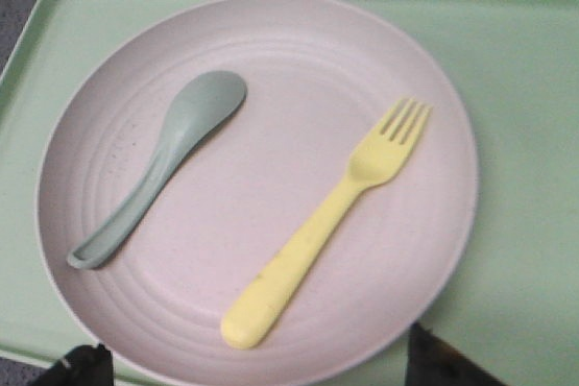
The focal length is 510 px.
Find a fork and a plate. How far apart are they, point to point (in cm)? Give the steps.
Fork: at (382, 151), depth: about 27.4 cm
Plate: at (324, 65), depth: about 30.2 cm
Offset in the image plane: about 6.1 cm
Depth offset = 30.2 - 27.4 = 2.8 cm
Distance = sqrt(offset in the image plane^2 + depth offset^2) = sqrt(6.1^2 + 2.8^2) = 6.7 cm
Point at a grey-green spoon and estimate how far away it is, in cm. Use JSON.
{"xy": [209, 99], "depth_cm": 29.6}
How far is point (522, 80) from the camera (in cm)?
28.4
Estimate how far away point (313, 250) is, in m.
0.258
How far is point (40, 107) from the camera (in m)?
0.342
